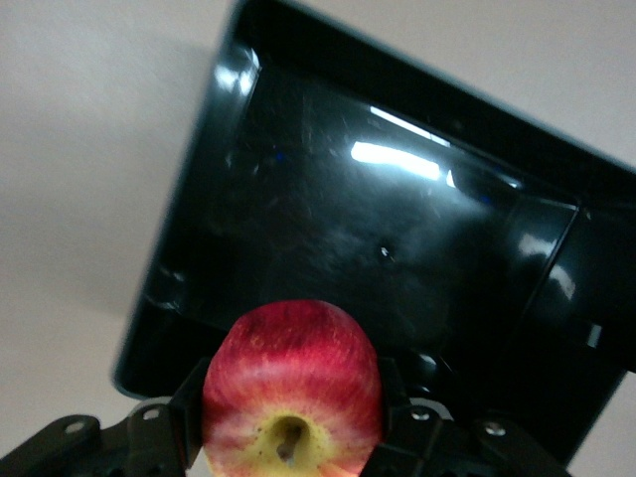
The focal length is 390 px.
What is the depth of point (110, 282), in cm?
36.2
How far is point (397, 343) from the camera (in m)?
0.377
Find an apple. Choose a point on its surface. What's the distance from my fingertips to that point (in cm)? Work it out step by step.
Where the fingertips would meet: at (297, 388), depth ≈ 16.4 cm
Apple: at (292, 387), depth ≈ 12.0 cm
Forward = object depth − fingertip depth = 12.0 − 16.4 = -4.4 cm
Right of the fingertips ≈ 0.1 cm
Down from the fingertips ≈ -1.7 cm
Total distance = √(forward² + right² + down²) = √((-4.4)² + 0.1² + (-1.7)²) = 4.7 cm
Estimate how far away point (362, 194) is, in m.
0.345
